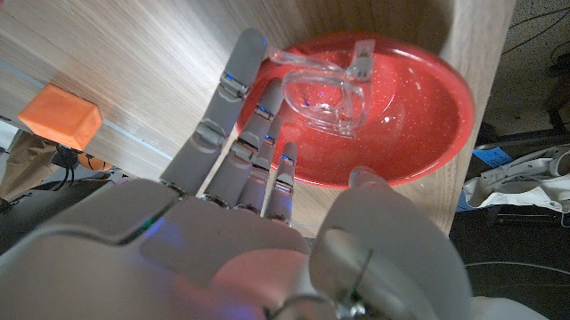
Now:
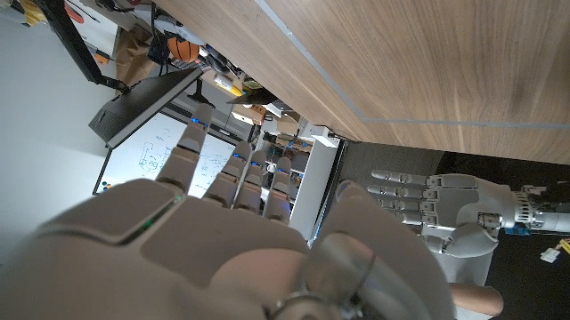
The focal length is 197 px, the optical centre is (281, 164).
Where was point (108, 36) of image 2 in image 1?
[7, 134]
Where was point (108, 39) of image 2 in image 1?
[6, 136]
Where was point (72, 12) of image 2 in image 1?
out of view
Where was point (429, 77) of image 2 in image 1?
[316, 205]
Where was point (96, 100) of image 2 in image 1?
out of view
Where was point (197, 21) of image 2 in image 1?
[102, 154]
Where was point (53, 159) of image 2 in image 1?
out of view
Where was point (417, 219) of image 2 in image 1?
out of view
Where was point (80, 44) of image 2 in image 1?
out of view
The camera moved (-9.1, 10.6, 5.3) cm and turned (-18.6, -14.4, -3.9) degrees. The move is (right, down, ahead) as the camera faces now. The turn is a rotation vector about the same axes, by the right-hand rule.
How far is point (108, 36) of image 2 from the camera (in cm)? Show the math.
In image 1: (7, 134)
Lens distortion: small, but non-square pixels can throw off triangulation
Depth by eye ~ 124.0 cm
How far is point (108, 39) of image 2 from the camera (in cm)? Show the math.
In image 1: (6, 136)
Lens distortion: small, but non-square pixels can throw off triangulation
Depth by eye ~ 128.3 cm
